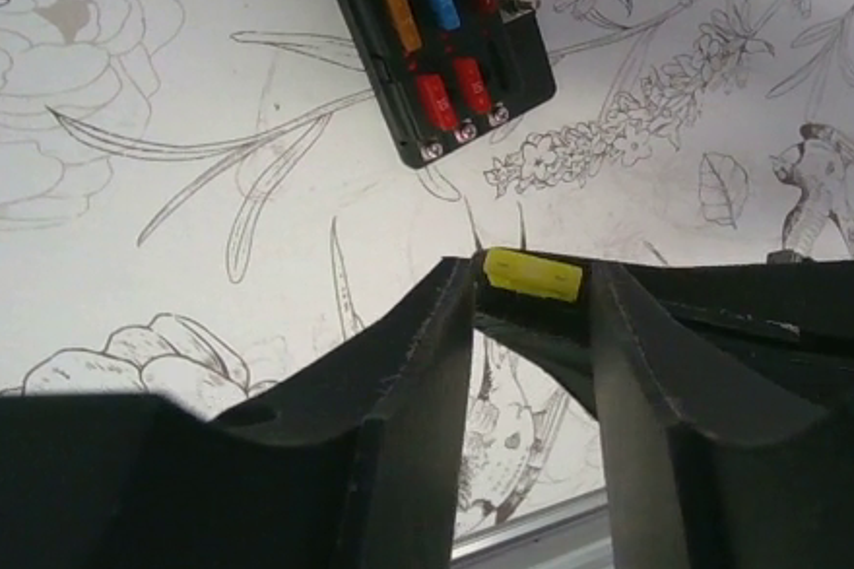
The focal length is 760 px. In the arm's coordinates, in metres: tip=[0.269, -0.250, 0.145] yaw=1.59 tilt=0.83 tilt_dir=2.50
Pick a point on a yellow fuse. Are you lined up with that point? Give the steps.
Yellow fuse: pixel (534, 276)
Where the gripper would land, going straight down: (295, 150)
Error right in the image ~ 0.005 m
Error up in the image ~ 0.000 m
Image right, in the arm's axes = (cos(yaw), sin(yaw)) = (cos(1.59), sin(1.59)) = (-0.019, 1.000)
Image up, in the arm's axes = (-sin(yaw), cos(yaw)) = (-1.000, -0.019)
Move = error right * image right + error up * image up = 0.005 * (-0.019, 1.000) + 0.000 * (-1.000, -0.019) = (0.000, 0.005) m
Target = tip + move = (0.269, -0.250) + (0.000, 0.005) = (0.269, -0.245) m
Length of the move = sqrt(0.000**2 + 0.005**2) = 0.005 m
Lined up (within 0.02 m)? 0.005 < 0.02, so yes
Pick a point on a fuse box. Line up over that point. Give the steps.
Fuse box: pixel (437, 26)
Where the gripper would land, going straight down: (295, 150)
Error right in the image ~ 0.044 m
Error up in the image ~ 0.042 m
Image right, in the arm's axes = (cos(yaw), sin(yaw)) = (cos(1.59), sin(1.59)) = (-0.019, 1.000)
Image up, in the arm's axes = (-sin(yaw), cos(yaw)) = (-1.000, -0.019)
Move = error right * image right + error up * image up = 0.044 * (-0.019, 1.000) + 0.042 * (-1.000, -0.019) = (-0.043, 0.043) m
Target = tip + move = (0.269, -0.250) + (-0.043, 0.043) = (0.226, -0.207) m
Length of the move = sqrt((-0.043)**2 + 0.043**2) = 0.061 m
Lined up before moving (within 0.02 m)? 0.061 >= 0.02, so no
